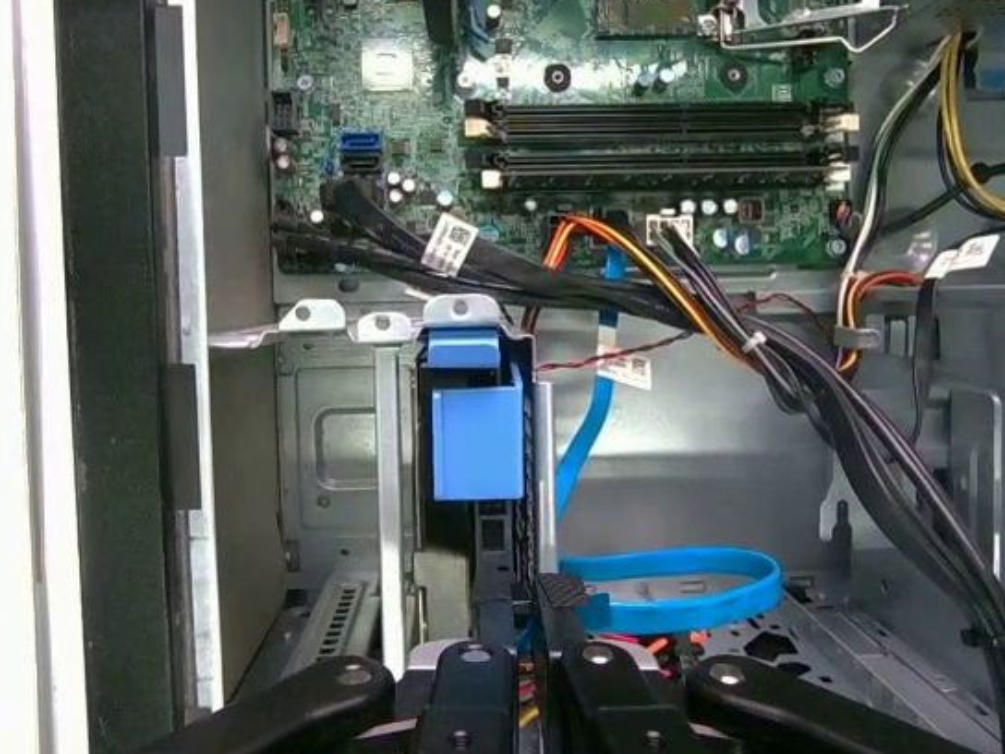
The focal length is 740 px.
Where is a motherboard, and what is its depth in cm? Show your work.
Pixel: (499, 56)
Edges: (270, 70), (848, 70)
Size in pixels = 848 - 270 = 578 px
Physical size ≈ 24.4 cm
Distance from the camera = focal length * physical size / size in pixels = 740 * 24.4 / 578 = 31.2 cm
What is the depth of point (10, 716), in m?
0.331
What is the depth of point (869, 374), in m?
0.286
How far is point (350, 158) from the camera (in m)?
0.301
